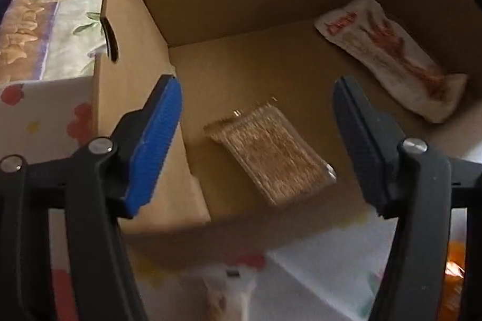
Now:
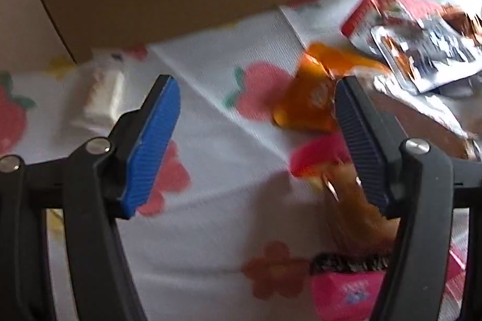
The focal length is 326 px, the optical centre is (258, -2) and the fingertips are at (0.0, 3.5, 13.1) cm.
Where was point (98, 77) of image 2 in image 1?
[217, 304]
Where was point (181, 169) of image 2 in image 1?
out of view
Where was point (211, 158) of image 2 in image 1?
out of view
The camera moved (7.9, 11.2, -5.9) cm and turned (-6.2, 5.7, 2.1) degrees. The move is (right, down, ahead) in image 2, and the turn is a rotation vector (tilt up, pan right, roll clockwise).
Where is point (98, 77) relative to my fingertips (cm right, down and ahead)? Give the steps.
In image 1: (217, 304)
Lens distortion: too large to triangulate
Depth ≈ 20.2 cm
Right of the camera ≈ -11.1 cm
Down from the camera ≈ 5.5 cm
Offset = (right, down, depth) - fingertips = (-11.1, 5.5, 20.2) - (0.0, 3.5, 13.1) = (-11.1, 2.0, 7.1) cm
Between the fingers? no
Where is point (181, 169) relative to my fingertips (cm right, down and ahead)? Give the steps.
In image 1: out of view, so can't triangulate
Depth ≈ 16.9 cm
Right of the camera ≈ -4.5 cm
Down from the camera ≈ 10.1 cm
Offset = (right, down, depth) - fingertips = (-4.5, 10.1, 16.9) - (0.0, 3.5, 13.1) = (-4.5, 6.6, 3.8) cm
Between the fingers? no
